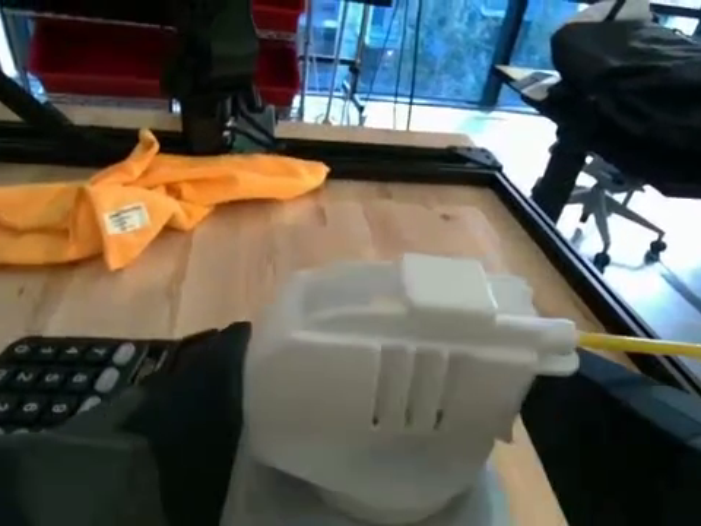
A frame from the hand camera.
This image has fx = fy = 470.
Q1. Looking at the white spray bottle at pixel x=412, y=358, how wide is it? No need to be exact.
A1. Approx. 5 centimetres

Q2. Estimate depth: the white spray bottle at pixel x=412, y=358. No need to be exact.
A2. Approx. 8 centimetres

